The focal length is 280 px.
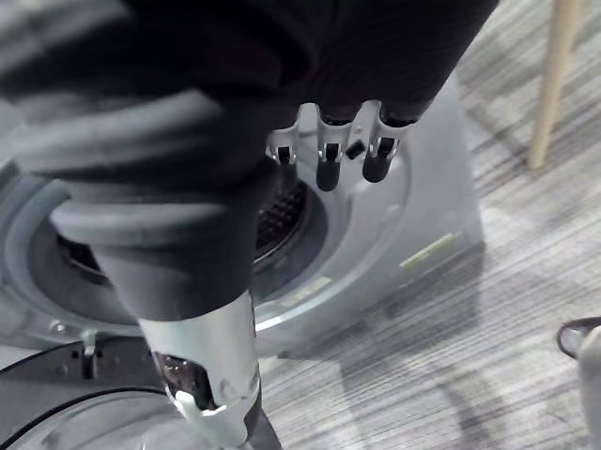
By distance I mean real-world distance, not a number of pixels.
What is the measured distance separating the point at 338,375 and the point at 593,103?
0.717 metres

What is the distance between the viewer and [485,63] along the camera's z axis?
61.9 centimetres

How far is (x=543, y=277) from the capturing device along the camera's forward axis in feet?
1.570

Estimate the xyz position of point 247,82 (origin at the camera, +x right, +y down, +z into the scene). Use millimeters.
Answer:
(-7, -23, 43)

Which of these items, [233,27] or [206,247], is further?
[206,247]

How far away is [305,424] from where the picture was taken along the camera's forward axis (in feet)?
2.095

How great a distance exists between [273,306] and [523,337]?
0.424 meters

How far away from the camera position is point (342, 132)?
0.450 feet

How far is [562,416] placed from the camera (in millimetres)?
424

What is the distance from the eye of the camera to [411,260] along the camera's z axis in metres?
0.483

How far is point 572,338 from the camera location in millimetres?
438

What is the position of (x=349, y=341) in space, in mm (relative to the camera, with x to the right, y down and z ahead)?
(128, 237, 634)

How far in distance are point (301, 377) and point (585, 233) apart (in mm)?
613

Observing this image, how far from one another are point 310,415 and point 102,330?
496 millimetres

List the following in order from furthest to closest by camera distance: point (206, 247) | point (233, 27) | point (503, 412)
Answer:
point (503, 412) > point (206, 247) > point (233, 27)

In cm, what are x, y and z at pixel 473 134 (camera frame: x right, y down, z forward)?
(38.1, -21.4, 59.5)

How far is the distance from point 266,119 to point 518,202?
2.083 feet

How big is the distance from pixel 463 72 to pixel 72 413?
0.911 m

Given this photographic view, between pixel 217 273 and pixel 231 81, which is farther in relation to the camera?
pixel 217 273

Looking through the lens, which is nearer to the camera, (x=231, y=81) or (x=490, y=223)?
(x=231, y=81)

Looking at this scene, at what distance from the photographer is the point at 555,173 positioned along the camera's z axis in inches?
19.79

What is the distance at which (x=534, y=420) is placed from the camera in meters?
0.440

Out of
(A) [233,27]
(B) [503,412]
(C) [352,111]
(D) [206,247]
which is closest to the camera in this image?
(A) [233,27]
